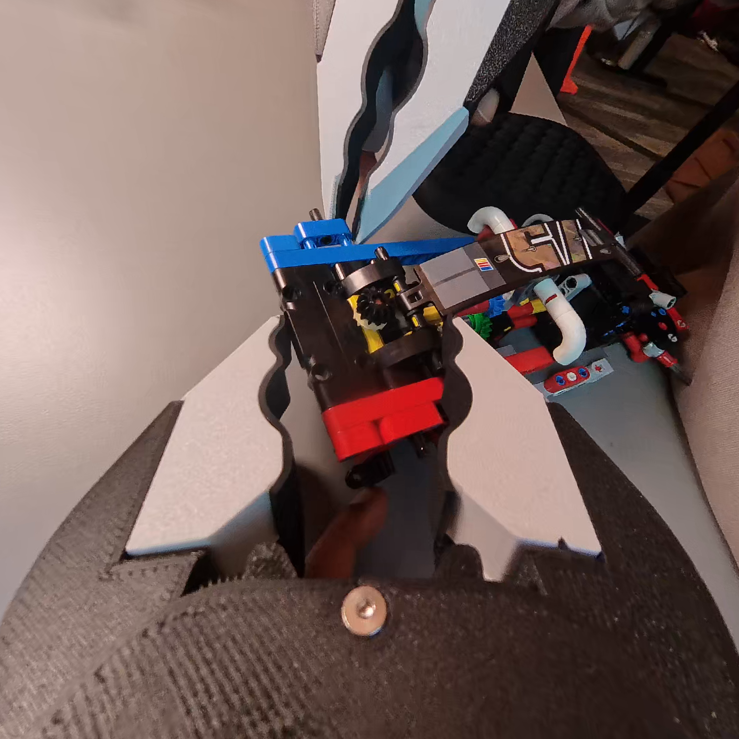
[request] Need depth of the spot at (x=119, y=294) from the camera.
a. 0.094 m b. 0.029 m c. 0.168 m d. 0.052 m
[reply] c.
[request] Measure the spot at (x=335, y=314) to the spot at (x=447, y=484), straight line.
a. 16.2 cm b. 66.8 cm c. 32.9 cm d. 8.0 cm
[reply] d.
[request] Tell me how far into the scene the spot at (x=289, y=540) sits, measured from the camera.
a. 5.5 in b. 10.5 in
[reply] a.
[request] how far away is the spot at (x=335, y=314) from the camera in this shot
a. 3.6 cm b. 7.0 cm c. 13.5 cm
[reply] c.
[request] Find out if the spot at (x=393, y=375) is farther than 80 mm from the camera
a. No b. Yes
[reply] b.
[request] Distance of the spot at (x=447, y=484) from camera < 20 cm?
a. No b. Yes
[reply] b.
